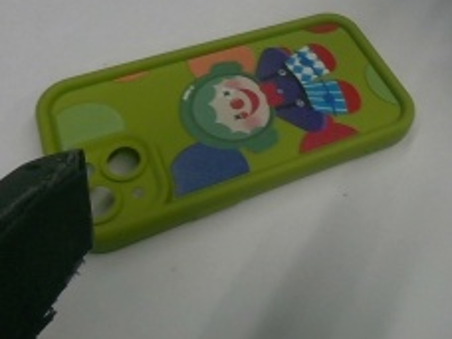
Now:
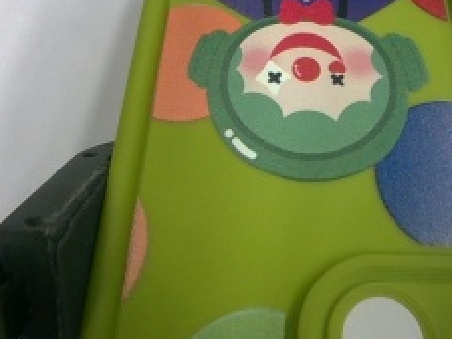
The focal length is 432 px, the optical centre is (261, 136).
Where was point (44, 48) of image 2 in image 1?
[176, 30]
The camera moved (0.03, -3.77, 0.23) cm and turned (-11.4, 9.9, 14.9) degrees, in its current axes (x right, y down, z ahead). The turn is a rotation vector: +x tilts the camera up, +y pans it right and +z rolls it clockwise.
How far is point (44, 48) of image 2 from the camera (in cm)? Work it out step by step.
Match in image 1: (176, 30)
Lens distortion: small
Without the rotation = (176, 30) rotated by (11.4, -9.9, -14.9) degrees = (46, -36)
Disparity in y = -36 - 48 = -84 px
Pixels from centre = -36 - 136 = -172 px
Depth = (focal length · move down - pixels from centre · move ahead) / disparity = (432 · (-3.77) - (-172) · 0.23) / (-84) = (-1628.64 - (-39.56)) / (-84) = -1589.08 / (-84) = 18.9 cm
